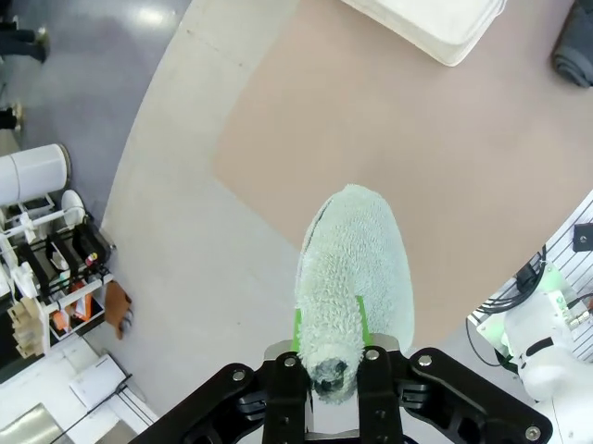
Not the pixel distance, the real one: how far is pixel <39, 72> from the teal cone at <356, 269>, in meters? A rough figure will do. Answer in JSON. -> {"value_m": 3.5}
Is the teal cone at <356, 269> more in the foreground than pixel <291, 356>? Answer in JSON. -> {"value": false}
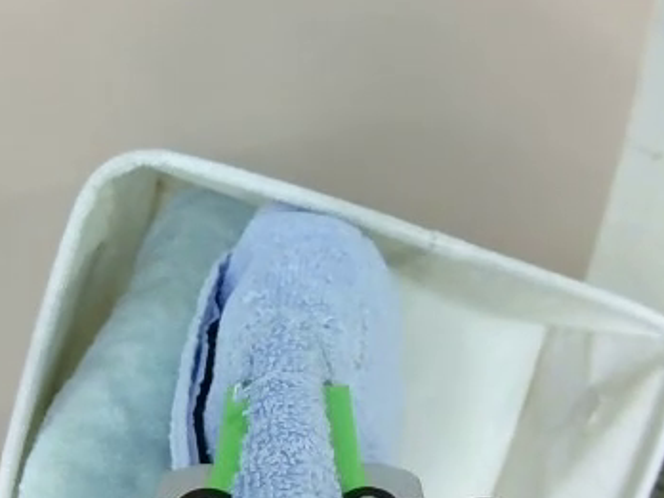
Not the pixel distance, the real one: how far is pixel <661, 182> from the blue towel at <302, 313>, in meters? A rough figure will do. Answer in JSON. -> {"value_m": 1.4}
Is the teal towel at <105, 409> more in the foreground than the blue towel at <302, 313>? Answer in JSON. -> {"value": false}
